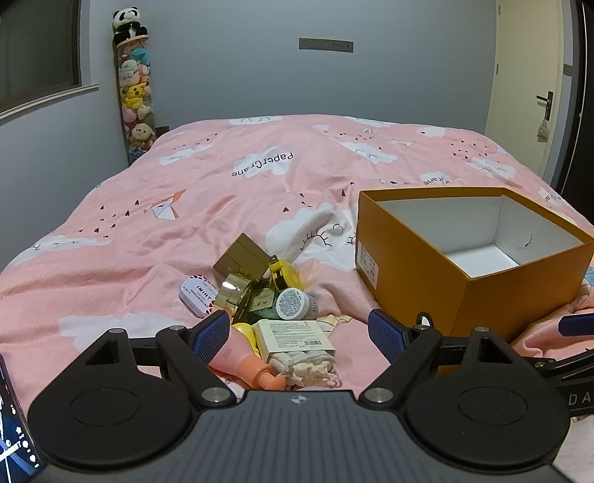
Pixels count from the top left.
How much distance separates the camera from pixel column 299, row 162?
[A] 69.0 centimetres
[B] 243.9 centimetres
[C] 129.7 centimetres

[A]

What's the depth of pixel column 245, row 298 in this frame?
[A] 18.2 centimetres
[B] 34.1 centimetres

[B]

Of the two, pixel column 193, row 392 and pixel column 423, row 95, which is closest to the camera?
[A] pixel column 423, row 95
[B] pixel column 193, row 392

[B]

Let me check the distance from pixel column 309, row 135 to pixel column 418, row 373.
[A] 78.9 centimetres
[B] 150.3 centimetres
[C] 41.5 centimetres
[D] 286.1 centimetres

[A]

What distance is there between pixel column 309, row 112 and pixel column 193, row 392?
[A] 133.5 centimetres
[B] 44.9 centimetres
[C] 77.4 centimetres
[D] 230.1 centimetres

[D]

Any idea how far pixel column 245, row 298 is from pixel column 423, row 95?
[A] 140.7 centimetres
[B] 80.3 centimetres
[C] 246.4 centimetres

[C]

